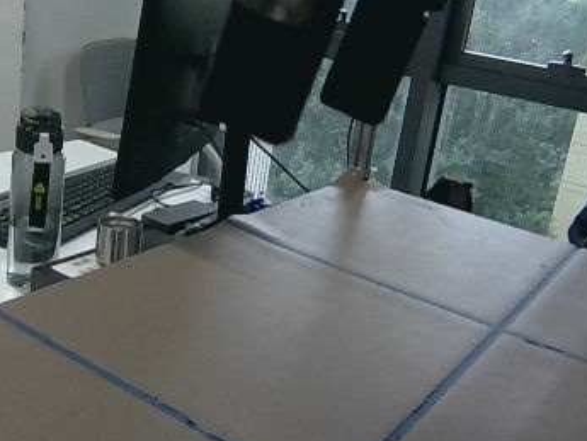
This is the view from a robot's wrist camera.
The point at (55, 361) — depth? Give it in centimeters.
70.2 centimeters

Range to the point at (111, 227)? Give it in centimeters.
98.5 centimeters

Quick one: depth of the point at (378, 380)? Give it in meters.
0.768 meters

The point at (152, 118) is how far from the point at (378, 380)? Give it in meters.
0.483 meters

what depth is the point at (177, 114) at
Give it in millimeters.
1150 millimeters

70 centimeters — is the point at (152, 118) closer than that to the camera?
Nope

